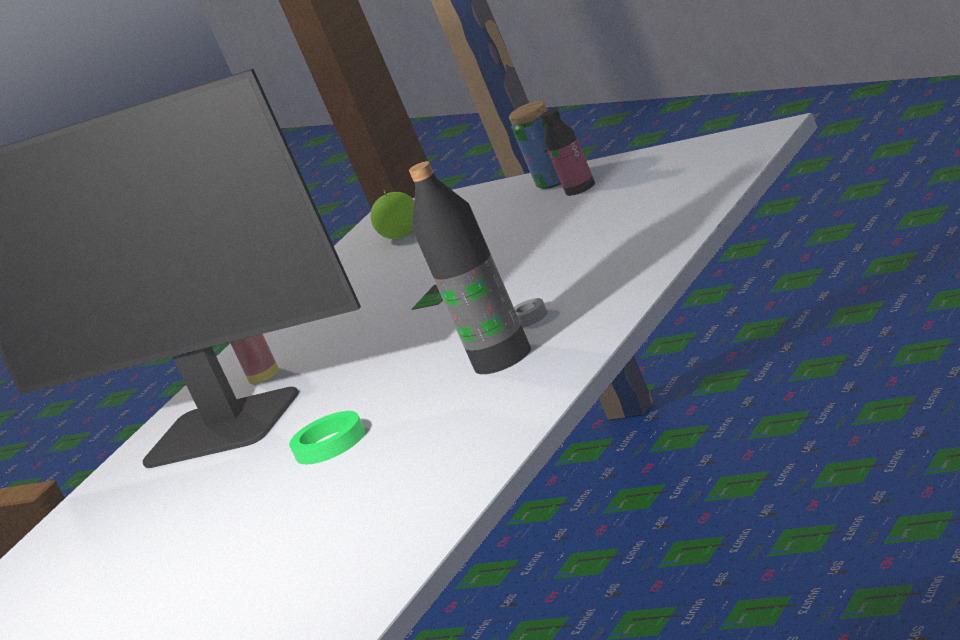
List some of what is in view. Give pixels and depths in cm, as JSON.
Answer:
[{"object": "bottle", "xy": [466, 275], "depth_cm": 354.4}]

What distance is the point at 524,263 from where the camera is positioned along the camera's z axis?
3977 millimetres

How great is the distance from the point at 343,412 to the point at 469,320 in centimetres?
22.9

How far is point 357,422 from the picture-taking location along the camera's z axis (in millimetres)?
3569

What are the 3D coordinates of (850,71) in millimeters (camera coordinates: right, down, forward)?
(1036, -695, 7087)

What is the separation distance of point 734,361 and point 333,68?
1350 mm

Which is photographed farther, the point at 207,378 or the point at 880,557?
the point at 880,557

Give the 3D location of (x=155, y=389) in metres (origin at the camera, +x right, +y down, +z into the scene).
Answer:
(-0.907, 0.194, 7.083)

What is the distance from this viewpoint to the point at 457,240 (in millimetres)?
3528

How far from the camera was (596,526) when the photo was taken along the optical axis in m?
5.150

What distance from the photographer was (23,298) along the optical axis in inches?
150.92

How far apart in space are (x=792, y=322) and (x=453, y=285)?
7.495 ft

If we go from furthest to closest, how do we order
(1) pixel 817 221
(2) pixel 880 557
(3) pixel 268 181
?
(1) pixel 817 221 → (2) pixel 880 557 → (3) pixel 268 181

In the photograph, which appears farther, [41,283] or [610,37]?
[610,37]

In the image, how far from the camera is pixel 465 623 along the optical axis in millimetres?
4985

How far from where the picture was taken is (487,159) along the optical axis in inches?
308.95

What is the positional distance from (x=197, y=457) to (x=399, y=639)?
2.794ft

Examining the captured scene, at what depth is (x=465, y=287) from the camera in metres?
3.550
